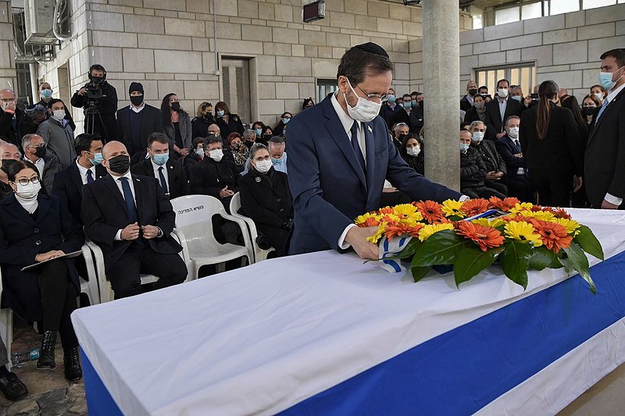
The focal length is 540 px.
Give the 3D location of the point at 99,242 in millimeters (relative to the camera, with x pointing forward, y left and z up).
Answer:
(3908, 1535, -248)

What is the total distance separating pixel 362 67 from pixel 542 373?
123 centimetres

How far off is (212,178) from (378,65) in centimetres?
430

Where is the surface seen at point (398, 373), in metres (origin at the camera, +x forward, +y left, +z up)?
(1.31, -0.21, -0.40)

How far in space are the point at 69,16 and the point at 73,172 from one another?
7204 millimetres

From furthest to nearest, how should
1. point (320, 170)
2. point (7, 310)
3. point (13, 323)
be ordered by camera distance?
point (13, 323)
point (7, 310)
point (320, 170)

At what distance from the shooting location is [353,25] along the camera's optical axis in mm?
13203

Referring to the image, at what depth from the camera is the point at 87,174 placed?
15.6ft

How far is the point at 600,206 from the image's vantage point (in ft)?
13.1

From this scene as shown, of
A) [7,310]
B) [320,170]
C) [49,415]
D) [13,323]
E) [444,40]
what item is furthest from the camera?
[444,40]

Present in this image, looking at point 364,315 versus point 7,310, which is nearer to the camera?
point 364,315

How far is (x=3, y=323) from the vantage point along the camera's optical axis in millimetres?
3428

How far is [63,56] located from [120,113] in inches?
207

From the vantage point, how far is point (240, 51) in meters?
11.3

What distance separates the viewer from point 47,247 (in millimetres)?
3717

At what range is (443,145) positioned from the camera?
20.1ft

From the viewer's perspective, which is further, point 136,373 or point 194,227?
point 194,227

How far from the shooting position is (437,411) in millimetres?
1372

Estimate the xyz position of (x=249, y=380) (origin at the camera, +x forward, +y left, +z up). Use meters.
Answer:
(1.09, 0.13, -0.35)

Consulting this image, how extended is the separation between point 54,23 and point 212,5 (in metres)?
3.13

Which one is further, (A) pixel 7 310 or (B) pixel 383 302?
(A) pixel 7 310

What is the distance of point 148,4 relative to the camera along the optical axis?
1009cm

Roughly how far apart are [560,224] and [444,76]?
4507 millimetres
